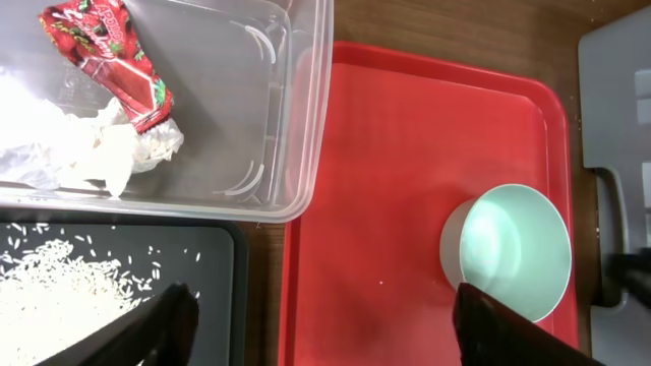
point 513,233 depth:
13.0 in
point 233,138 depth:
10.7 in
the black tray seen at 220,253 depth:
10.2 in
